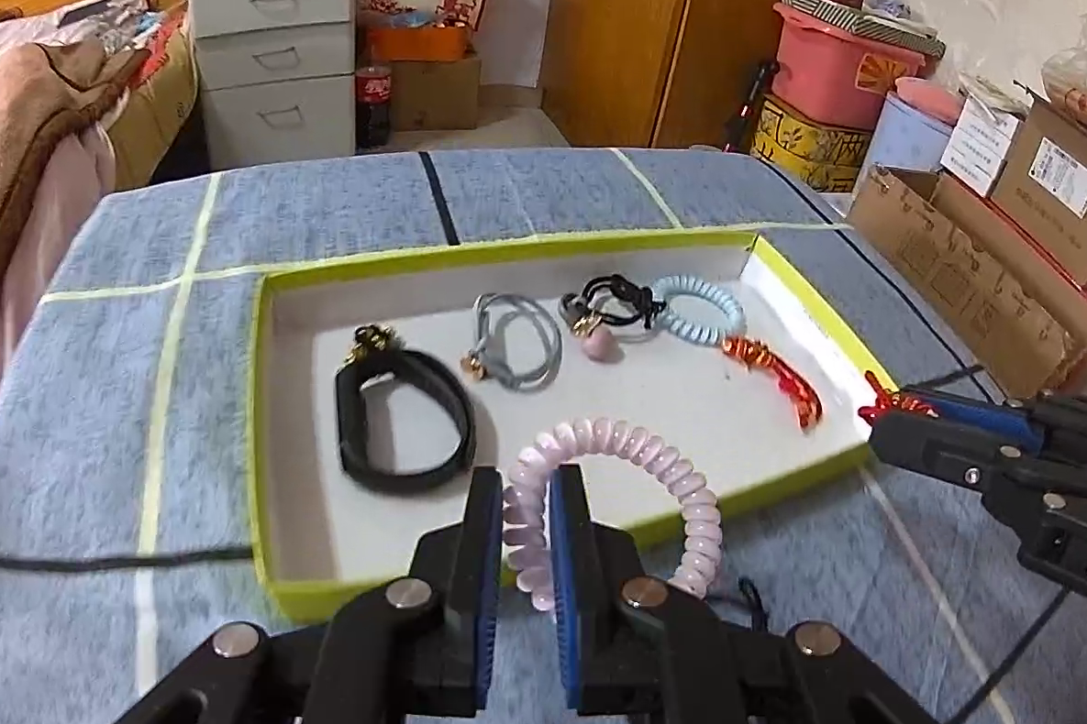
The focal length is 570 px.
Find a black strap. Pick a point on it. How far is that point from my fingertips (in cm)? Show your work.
Where the fingertips would meet: at (522, 484), depth ≈ 13.1 cm
Black strap: at (411, 366), depth ≈ 23.1 cm
Forward = object depth - fingertip depth = 23.1 - 13.1 = 10.0 cm
Right of the fingertips ≈ -4.6 cm
Down from the fingertips ≈ -2.3 cm
Distance = √(forward² + right² + down²) = √(10.0² + (-4.6)² + (-2.3)²) = 11.2 cm
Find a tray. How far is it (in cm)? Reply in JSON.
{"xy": [329, 540], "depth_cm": 18.4}
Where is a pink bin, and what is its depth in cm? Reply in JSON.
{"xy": [839, 76], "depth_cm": 87.8}
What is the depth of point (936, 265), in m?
0.61
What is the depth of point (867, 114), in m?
0.93
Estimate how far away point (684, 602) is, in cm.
7.5
